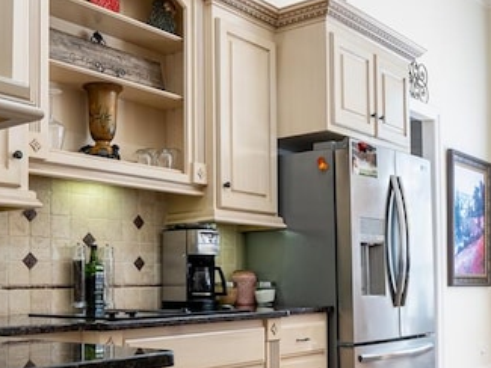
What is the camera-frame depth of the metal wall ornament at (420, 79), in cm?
545.7
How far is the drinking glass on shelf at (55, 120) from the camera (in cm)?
264.3
